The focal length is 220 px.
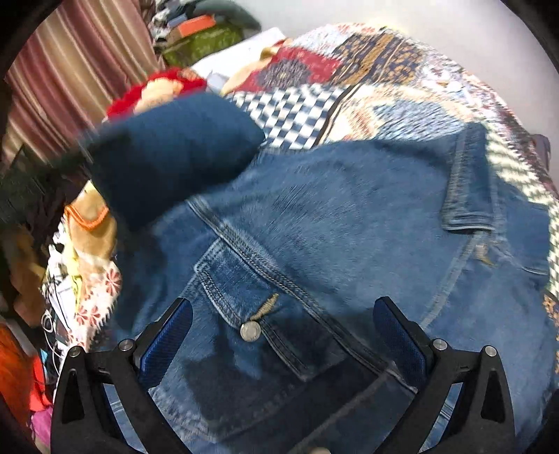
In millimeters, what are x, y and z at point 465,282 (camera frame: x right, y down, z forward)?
(143, 37, 120)

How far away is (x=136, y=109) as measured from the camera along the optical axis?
369 mm

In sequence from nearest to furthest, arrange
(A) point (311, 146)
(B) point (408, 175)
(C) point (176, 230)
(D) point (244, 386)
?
(D) point (244, 386) → (B) point (408, 175) → (C) point (176, 230) → (A) point (311, 146)

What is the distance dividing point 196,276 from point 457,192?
0.227 metres

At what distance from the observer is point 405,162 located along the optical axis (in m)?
0.156

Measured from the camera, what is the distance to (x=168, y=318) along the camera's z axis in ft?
0.271

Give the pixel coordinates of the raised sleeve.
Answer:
(175, 154)

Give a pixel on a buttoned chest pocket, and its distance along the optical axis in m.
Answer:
[259,308], 0.146 m

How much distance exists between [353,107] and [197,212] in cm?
22.1

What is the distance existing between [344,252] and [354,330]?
0.189ft

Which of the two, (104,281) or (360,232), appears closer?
(360,232)

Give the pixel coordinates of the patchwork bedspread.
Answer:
(385,81)

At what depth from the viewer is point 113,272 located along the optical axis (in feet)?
0.814

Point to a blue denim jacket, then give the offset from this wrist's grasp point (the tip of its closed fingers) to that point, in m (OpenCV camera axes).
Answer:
(349,217), offset (0.051, -0.050, 0.033)

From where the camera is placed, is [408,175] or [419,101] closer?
[408,175]

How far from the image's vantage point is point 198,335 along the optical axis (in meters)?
0.145

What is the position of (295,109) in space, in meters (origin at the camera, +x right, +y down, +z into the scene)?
(0.017, -0.169, 0.257)

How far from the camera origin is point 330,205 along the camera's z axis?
170mm

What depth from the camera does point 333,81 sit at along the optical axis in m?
0.317

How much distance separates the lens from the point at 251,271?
0.160m

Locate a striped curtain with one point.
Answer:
[69, 69]

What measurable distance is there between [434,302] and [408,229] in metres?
0.061
